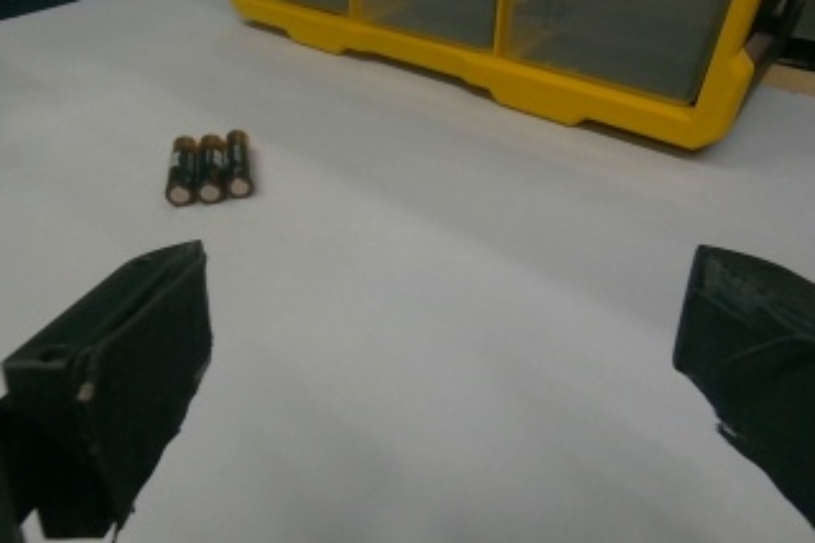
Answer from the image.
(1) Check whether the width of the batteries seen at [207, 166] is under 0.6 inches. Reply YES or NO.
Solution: NO.
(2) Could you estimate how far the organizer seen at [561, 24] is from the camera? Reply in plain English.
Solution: The depth is 12.2 inches.
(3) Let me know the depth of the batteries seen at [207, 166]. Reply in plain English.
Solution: 11.3 inches or so.
